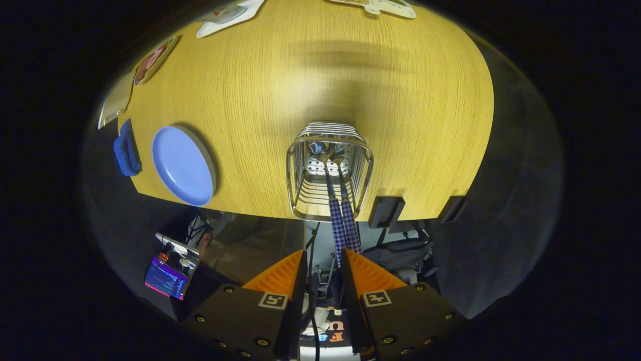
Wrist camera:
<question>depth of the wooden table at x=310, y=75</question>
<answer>About 17.2 cm.</answer>
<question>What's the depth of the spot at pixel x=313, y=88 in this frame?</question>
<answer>About 18.5 cm.</answer>
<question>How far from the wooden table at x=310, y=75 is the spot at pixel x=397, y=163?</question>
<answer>About 20.1 cm.</answer>
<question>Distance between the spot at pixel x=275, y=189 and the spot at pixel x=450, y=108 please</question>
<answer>About 34.9 cm.</answer>
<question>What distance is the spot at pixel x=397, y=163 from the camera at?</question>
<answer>About 24.4 cm.</answer>
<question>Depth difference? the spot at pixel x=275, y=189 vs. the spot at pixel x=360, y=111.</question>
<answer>About 9.4 cm.</answer>
